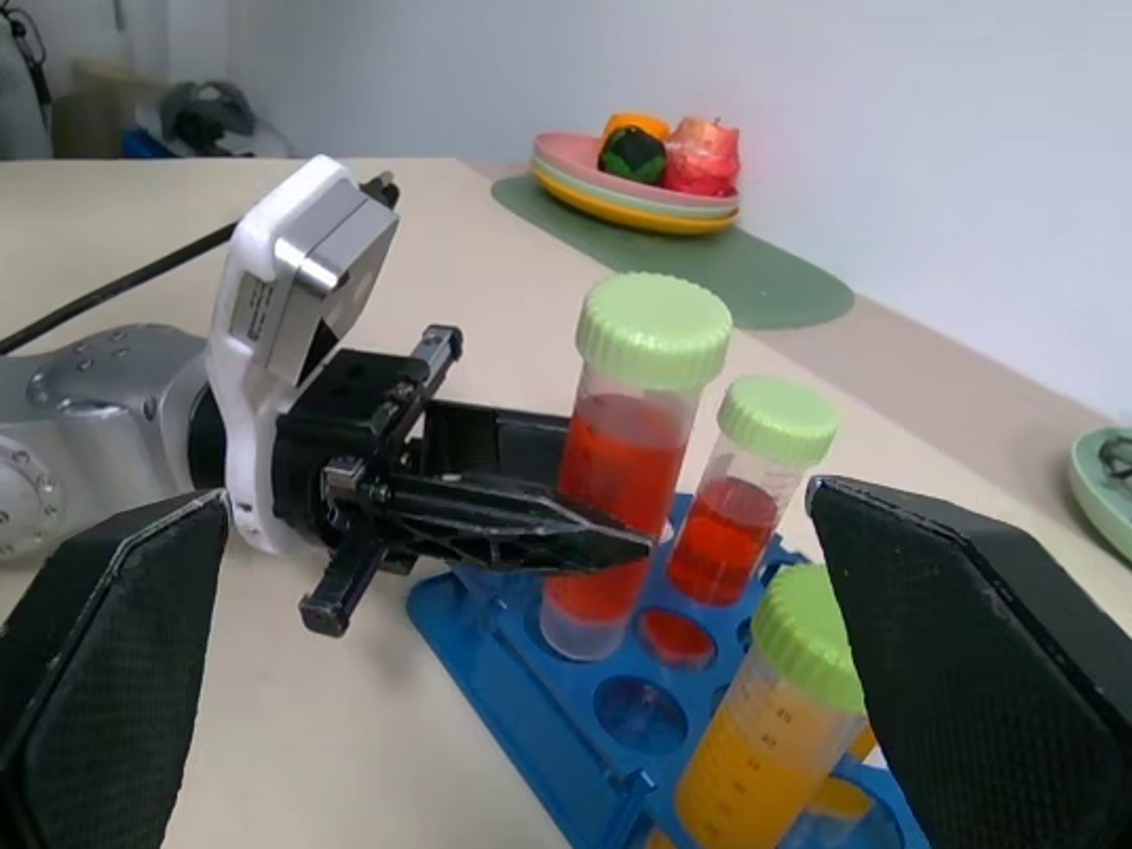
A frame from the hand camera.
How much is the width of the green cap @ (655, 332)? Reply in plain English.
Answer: A grasp on the green cap @ (655, 332) requires a jaw opening of about 0.035m.
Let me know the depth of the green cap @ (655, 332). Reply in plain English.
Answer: The green cap @ (655, 332) lies at roughly 0.194m from the camera.
